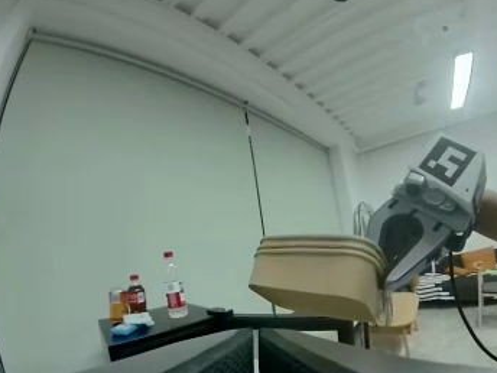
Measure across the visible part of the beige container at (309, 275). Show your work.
Physical size ≈ 14.8 cm
Opposite edges: (252, 279), (382, 279)
Apparent size = 382 − 252 = 130 px
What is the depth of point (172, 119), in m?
1.363
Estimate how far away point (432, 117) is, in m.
2.849
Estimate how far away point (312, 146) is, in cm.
291.7
